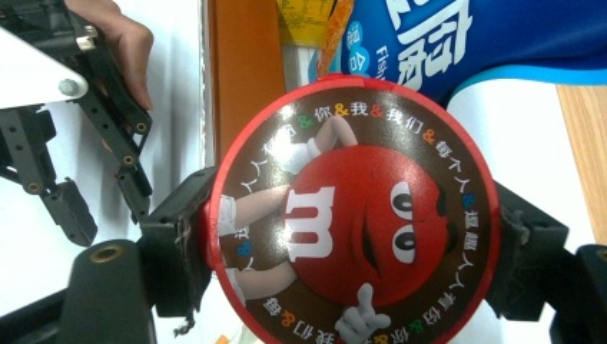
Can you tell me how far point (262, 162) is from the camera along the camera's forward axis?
0.241ft

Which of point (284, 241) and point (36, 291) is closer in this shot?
point (284, 241)

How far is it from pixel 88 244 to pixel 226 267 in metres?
0.173

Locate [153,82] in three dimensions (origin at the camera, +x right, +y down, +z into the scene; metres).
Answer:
(-0.125, -0.075, 0.259)

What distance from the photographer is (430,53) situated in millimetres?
126

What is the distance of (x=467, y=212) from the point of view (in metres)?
0.074

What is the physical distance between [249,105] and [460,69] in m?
0.129

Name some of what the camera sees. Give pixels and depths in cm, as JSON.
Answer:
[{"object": "round red-rimmed candy tin", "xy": [351, 208], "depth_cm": 7.5}]

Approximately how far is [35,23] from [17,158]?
79 mm

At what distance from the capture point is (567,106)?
339 millimetres

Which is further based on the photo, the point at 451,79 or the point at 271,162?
the point at 451,79

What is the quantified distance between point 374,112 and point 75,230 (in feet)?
0.665

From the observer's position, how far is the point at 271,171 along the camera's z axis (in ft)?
0.242

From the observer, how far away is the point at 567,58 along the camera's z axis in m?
0.089

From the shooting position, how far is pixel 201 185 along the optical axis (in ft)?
0.275

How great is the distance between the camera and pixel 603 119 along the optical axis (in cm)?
34.3

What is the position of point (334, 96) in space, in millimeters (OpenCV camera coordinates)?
(7, -17, 72)

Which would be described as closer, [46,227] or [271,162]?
[271,162]
